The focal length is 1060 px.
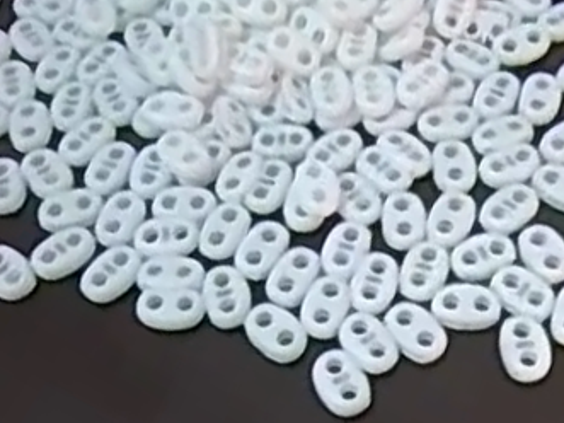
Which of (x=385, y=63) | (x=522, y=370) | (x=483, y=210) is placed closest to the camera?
(x=522, y=370)

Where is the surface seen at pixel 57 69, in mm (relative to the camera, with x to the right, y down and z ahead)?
(-87, -55, 423)

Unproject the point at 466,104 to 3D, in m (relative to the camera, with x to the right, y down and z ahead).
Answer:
(0.068, -0.040, 0.390)

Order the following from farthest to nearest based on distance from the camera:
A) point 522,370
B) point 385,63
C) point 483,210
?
point 385,63 > point 483,210 > point 522,370

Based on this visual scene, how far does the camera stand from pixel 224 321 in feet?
1.16

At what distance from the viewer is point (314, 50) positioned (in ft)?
1.32

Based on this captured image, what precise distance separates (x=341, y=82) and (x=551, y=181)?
86 millimetres

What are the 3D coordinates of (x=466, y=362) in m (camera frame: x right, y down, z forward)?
(0.059, 0.048, 0.336)

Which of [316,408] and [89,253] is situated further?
[89,253]

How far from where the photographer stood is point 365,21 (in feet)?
1.33

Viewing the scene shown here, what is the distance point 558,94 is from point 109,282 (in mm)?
177

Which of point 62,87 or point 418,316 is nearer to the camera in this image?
point 418,316

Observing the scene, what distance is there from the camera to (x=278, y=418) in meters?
0.33

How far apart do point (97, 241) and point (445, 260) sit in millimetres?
120

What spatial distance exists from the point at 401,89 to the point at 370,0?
0.04 metres

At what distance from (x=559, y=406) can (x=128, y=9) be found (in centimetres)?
23.2

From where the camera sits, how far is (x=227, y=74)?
39.5 centimetres

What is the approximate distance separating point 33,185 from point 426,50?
0.15 metres

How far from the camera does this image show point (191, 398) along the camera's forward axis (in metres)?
0.34

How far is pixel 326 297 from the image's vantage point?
35.0 centimetres

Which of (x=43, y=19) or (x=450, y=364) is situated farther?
(x=43, y=19)

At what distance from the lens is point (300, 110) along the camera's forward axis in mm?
396

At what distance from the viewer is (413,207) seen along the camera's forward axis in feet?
1.21
